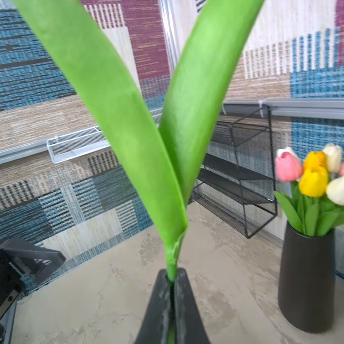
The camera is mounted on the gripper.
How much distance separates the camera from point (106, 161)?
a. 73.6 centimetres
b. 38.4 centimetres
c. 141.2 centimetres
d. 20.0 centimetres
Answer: a
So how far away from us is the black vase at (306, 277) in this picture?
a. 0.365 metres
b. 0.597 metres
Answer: a
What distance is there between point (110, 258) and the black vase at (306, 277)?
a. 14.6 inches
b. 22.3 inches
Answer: b
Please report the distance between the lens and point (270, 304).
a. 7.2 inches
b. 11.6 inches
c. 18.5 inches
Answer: c
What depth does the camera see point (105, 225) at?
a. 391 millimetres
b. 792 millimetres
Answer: b
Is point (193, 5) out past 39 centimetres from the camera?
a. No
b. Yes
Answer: b
